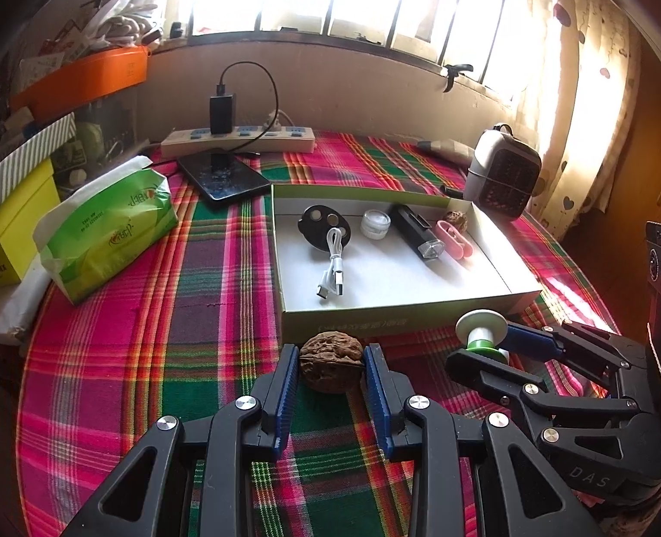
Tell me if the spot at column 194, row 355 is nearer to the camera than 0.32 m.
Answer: Yep
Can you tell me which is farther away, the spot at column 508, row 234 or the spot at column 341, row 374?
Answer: spot at column 508, row 234
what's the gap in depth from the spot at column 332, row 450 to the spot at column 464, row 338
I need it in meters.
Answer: 0.022
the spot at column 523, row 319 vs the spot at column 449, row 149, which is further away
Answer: spot at column 449, row 149
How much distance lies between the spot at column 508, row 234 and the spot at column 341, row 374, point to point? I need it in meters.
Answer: 0.369
